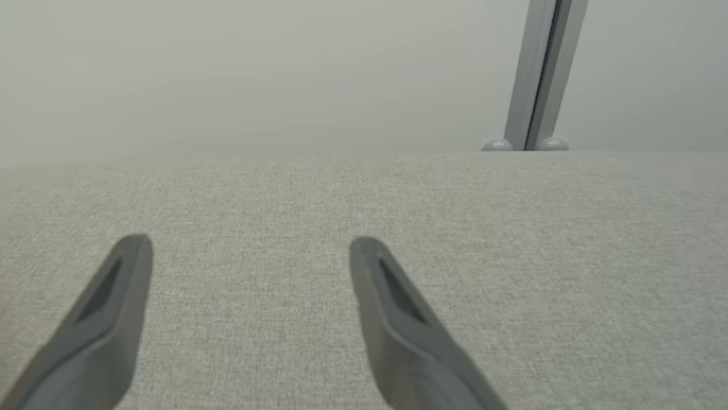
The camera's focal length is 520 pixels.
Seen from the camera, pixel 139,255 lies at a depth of 9 cm.
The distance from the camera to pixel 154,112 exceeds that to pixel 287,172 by 29 cm.
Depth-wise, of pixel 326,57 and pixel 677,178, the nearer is pixel 677,178.
